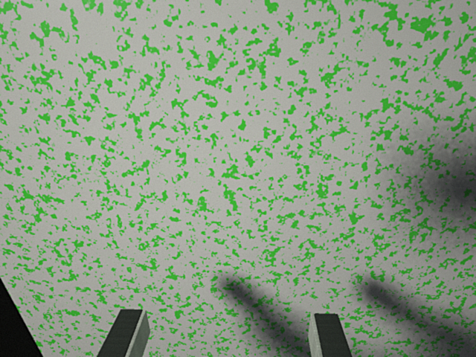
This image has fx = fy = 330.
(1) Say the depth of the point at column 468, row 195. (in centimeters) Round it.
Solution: About 17 cm.
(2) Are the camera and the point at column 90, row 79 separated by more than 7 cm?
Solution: yes
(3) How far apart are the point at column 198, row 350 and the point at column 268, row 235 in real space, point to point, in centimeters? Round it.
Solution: 11 cm or so.
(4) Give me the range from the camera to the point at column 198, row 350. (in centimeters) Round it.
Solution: I'd estimate 22 cm.
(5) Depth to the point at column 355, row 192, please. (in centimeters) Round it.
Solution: Around 17 cm.
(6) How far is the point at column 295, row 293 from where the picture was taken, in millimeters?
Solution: Depth: 200 mm.
